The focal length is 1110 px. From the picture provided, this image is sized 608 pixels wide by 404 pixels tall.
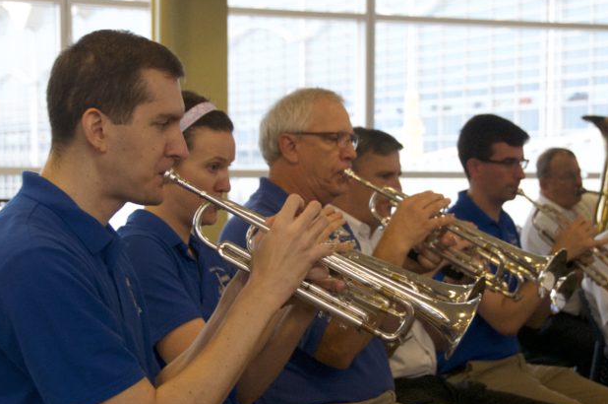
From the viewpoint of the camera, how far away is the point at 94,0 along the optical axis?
9233 millimetres

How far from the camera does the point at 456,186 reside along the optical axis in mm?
10148

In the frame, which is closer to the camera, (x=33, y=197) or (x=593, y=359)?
(x=33, y=197)

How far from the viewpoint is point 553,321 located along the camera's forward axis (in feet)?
17.1

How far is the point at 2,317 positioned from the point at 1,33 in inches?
303

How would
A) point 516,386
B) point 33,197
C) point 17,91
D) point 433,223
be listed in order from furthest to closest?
point 17,91 > point 516,386 > point 433,223 > point 33,197

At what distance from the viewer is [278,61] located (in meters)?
9.86

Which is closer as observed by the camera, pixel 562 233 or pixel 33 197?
pixel 33 197

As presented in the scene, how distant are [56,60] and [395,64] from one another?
26.7ft

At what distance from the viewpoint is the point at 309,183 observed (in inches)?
138

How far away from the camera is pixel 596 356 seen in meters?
4.60

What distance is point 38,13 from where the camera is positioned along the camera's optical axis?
9.17m

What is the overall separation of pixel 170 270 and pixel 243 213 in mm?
248

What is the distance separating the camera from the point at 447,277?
4.10m

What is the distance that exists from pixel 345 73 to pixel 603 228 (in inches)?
170

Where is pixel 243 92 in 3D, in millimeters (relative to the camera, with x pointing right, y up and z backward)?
(-528, 959, -9764)

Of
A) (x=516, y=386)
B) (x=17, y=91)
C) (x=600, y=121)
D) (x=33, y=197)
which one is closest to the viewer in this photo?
(x=33, y=197)

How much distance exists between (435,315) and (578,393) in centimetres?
158

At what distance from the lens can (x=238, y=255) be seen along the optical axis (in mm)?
2543

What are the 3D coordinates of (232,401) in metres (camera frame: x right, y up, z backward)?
(-0.17, -0.48, -2.67)

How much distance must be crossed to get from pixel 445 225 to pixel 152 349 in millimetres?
1638

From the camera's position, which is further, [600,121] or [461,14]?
[461,14]

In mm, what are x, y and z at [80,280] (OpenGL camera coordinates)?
(-380, -133, -1895)
